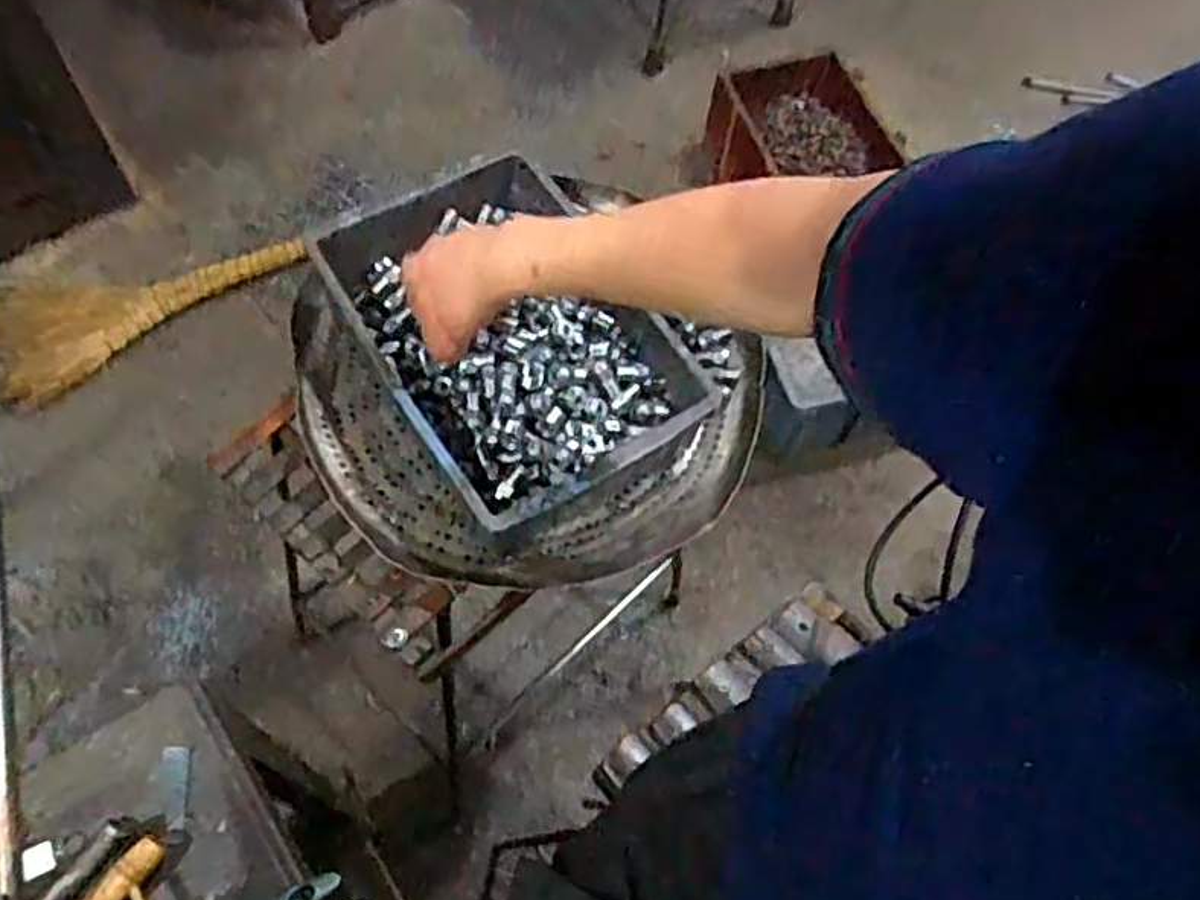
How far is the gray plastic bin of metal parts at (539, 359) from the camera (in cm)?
67.7
